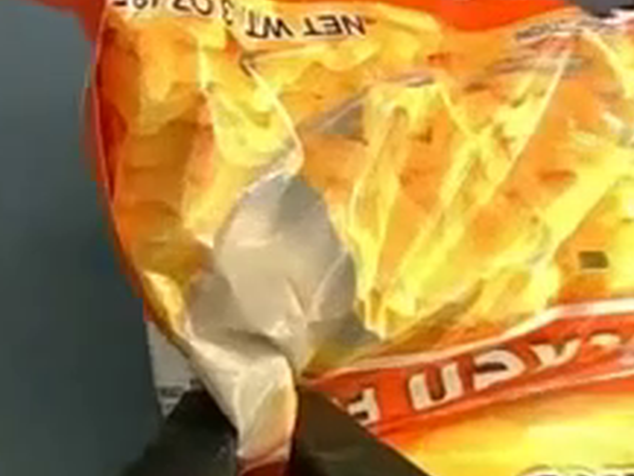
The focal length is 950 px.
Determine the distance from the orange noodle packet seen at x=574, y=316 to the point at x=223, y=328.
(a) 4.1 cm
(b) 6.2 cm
(a) 4.1 cm

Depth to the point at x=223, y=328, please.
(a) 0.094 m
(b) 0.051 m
(a) 0.094 m

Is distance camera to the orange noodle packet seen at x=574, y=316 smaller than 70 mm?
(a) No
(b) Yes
(a) No

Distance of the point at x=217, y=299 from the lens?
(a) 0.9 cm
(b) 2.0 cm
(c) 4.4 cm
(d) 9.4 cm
(d) 9.4 cm

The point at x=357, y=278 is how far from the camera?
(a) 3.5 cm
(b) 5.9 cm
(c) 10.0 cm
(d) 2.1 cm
(c) 10.0 cm

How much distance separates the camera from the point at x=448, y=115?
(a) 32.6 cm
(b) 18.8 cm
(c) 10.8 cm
(c) 10.8 cm

